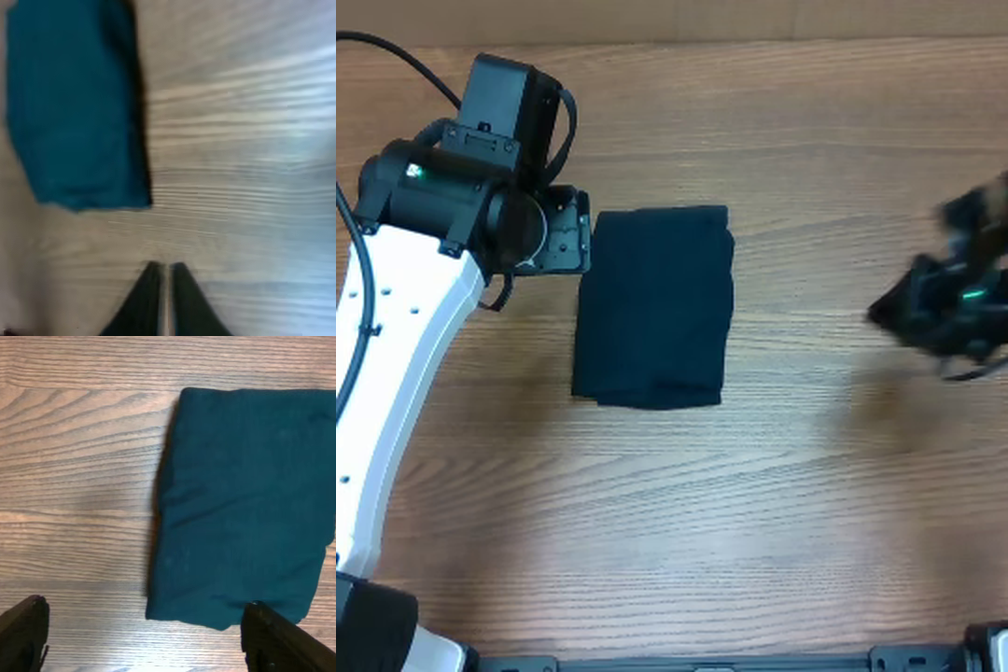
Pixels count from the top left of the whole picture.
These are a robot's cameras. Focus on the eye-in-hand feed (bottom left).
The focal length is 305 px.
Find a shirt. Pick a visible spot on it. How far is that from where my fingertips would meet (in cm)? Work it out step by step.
Where the fingertips would meet: pixel (144, 612), depth ≈ 9.5 cm
Shirt: pixel (249, 504), depth ≈ 27.4 cm
Forward = object depth - fingertip depth = 27.4 - 9.5 = 17.9 cm
Right of the fingertips ≈ 9.3 cm
Down from the fingertips ≈ -3.4 cm
Total distance = √(forward² + right² + down²) = √(17.9² + 9.3² + (-3.4)²) = 20.5 cm
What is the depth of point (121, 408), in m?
0.304
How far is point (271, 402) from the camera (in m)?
0.273
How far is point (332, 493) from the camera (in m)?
0.278
